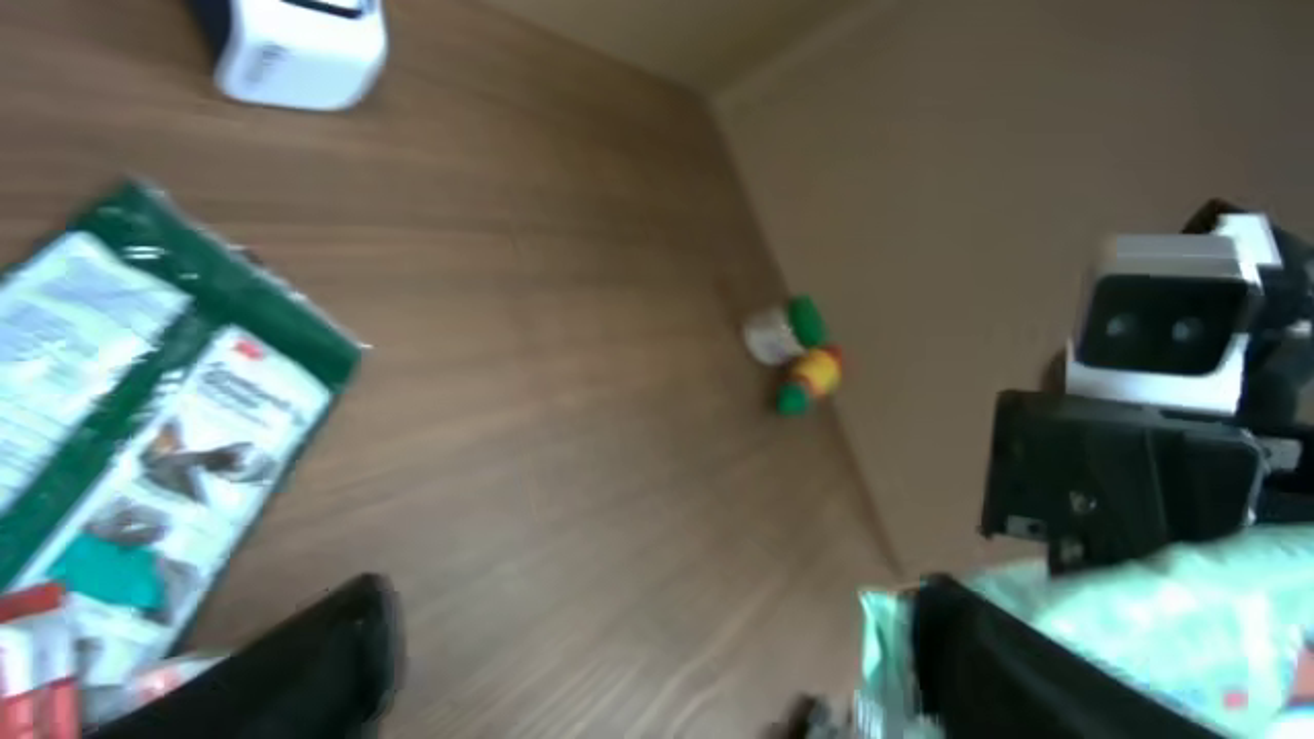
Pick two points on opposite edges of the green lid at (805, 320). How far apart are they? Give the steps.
Physical span ≈ 6.4 cm
Opposite edges: (794, 298), (818, 346)
Span in pixels = √((818 − 794)² + (346 − 298)²) = 54 px
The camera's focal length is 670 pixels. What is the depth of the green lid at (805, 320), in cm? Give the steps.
Depth = focal length × physical span ÷ span in pixels = 670 × 6.4 ÷ 54 = 79.4 cm
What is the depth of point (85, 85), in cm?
32.2
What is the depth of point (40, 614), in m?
0.23
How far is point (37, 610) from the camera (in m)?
0.23
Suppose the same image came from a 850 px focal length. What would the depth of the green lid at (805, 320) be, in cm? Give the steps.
Depth = focal length × physical span ÷ span in pixels = 850 × 6.4 ÷ 54 = 100.7 cm
